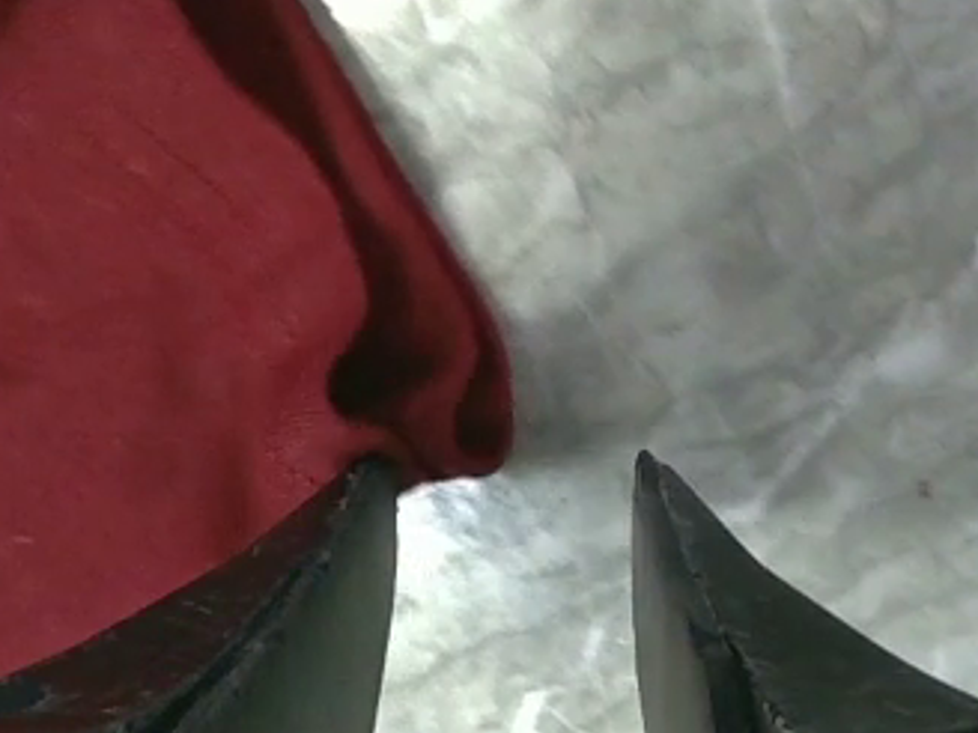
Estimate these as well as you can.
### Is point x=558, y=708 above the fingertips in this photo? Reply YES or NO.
NO.

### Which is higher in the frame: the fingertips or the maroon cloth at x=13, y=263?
The maroon cloth at x=13, y=263.

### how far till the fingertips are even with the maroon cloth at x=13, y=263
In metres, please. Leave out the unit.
0.023

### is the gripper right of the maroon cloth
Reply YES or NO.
YES.

